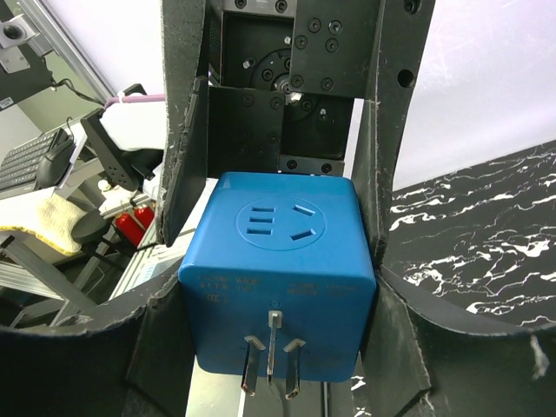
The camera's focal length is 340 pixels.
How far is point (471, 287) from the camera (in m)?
0.484
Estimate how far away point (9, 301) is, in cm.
239.9
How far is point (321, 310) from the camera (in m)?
0.105
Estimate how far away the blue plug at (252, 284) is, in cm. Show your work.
Physical size ≈ 5.8 cm
Edges: (180, 281), (375, 290)
Apparent size = √((375 - 180)² + (290 - 281)²) = 195 px
Distance = focal length · physical size / apparent size = 340 · 5.8 / 195 = 10.1 cm
